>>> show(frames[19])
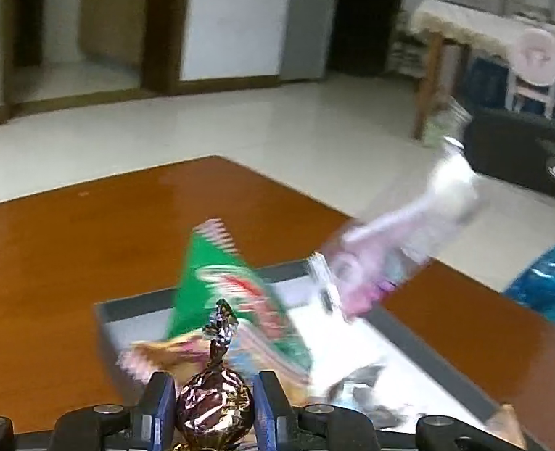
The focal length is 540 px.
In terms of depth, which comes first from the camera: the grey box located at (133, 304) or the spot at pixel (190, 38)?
The grey box located at (133, 304)

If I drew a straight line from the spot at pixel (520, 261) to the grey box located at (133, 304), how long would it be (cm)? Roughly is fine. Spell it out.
One hundred eighty-one centimetres

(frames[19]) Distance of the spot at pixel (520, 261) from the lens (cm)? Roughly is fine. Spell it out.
One hundred eighty-five centimetres

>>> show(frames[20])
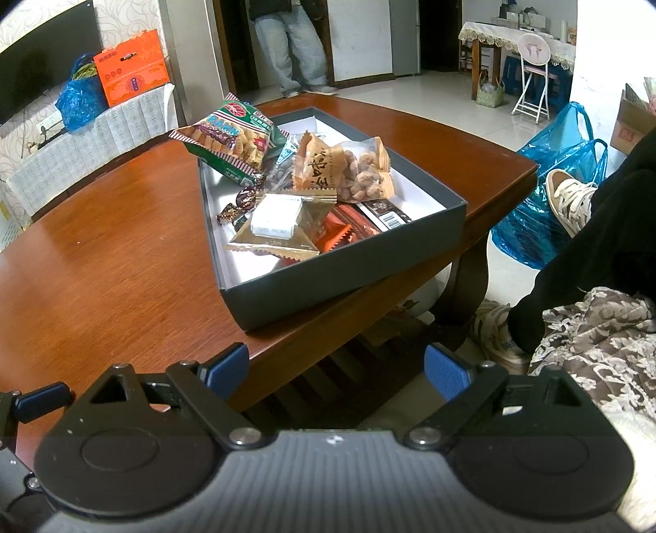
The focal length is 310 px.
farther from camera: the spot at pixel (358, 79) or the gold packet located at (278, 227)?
The spot at pixel (358, 79)

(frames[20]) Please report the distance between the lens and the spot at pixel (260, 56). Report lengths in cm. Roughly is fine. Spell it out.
Three hundred sixteen centimetres

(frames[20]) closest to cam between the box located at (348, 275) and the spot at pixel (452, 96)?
The box located at (348, 275)

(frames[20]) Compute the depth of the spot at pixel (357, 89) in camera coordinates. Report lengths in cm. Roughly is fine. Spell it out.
Two hundred sixty-seven centimetres

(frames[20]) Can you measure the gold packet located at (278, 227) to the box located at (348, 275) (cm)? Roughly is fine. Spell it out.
Five centimetres

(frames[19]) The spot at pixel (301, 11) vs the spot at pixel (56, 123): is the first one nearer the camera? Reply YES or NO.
NO

